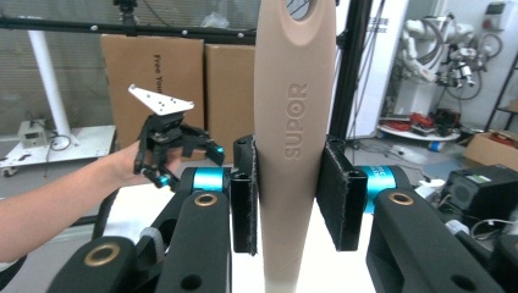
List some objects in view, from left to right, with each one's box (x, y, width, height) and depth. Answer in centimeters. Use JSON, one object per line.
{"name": "brown cardboard box", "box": [101, 35, 103, 113], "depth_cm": 178.7}
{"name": "clear plastic bag", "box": [200, 12, 30, 16], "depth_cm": 212.1}
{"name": "brown cardboard box", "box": [205, 45, 50, 119], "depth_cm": 186.0}
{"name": "black power supply box", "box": [441, 165, 77, 55], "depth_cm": 134.7}
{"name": "brown cardboard box", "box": [464, 132, 54, 39], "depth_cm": 216.9}

